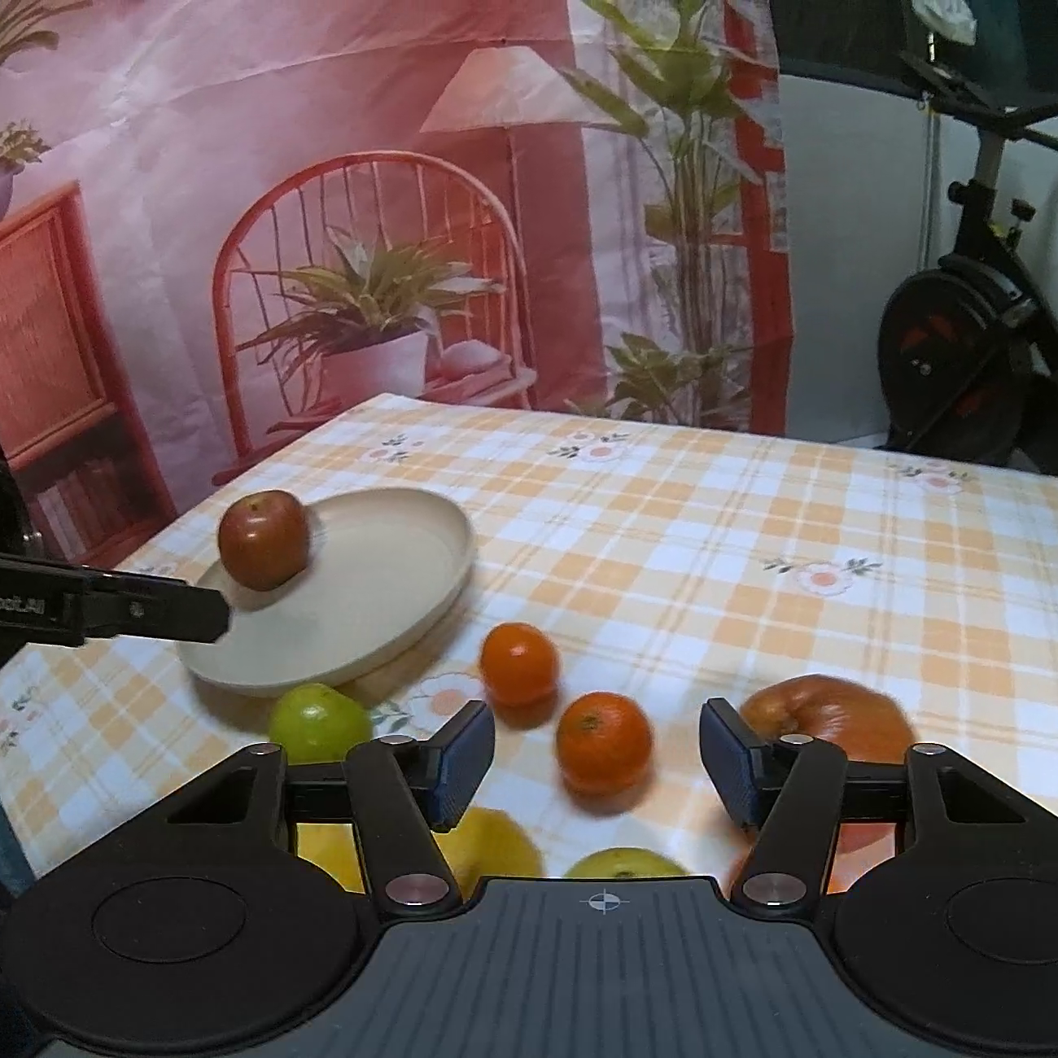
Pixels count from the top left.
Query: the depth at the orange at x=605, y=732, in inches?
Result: approx. 8.5in
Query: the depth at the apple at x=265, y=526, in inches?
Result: approx. 13.4in
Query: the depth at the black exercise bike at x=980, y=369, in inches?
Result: approx. 40.9in
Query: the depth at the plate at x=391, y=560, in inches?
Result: approx. 14.7in
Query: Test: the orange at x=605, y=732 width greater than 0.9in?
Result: yes
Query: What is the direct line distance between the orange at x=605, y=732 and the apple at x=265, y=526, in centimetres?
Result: approx. 25.8cm
